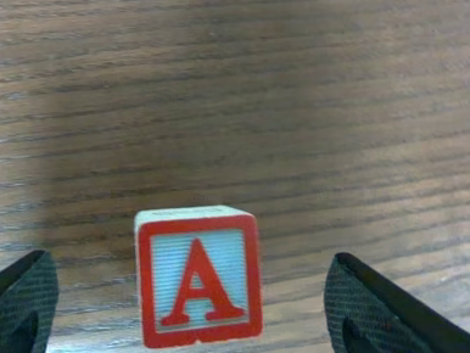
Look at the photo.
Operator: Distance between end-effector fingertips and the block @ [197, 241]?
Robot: 1.0 cm.
